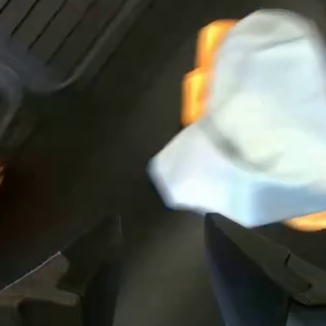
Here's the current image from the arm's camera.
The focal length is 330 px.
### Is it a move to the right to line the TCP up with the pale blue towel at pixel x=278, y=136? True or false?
True

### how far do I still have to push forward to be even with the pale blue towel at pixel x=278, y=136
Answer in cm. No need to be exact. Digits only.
14

